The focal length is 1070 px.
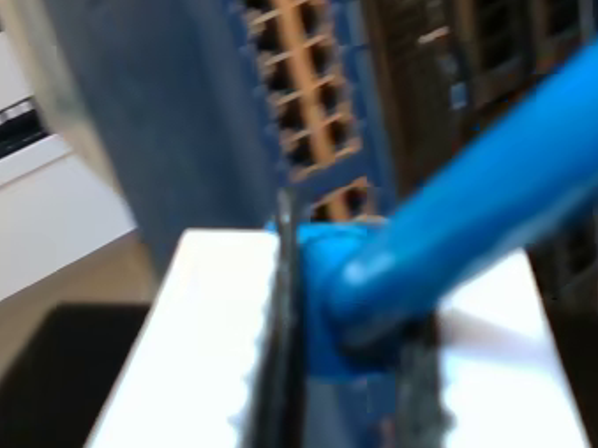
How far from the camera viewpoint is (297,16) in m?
0.337

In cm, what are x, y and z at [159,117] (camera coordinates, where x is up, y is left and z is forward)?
(4.2, 5.5, 43.7)

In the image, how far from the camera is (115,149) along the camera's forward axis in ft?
1.721

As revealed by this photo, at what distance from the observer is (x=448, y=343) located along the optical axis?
8.7 centimetres

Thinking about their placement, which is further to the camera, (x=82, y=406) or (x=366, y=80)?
(x=366, y=80)

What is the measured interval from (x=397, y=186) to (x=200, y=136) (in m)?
0.076

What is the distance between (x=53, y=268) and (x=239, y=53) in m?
3.823

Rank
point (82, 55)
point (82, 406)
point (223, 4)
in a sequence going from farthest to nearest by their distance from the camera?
point (82, 55) > point (223, 4) > point (82, 406)

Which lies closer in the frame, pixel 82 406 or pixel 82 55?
pixel 82 406

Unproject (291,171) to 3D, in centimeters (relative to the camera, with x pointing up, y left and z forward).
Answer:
(1.8, 0.2, 36.3)

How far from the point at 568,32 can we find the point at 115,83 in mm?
194

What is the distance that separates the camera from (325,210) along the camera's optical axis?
378mm

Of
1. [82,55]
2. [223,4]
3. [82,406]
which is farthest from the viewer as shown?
[82,55]

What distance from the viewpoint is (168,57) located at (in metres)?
0.392

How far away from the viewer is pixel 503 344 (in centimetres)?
8.7

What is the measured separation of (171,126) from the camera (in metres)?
0.427

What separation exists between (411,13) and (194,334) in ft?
0.909

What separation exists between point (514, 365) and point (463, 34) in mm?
292

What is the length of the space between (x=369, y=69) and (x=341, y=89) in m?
0.011

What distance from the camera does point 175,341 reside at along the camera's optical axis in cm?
8.9

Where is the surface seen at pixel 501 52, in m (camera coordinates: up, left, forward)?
(0.060, -0.071, 0.374)

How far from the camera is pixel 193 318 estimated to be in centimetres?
9.2
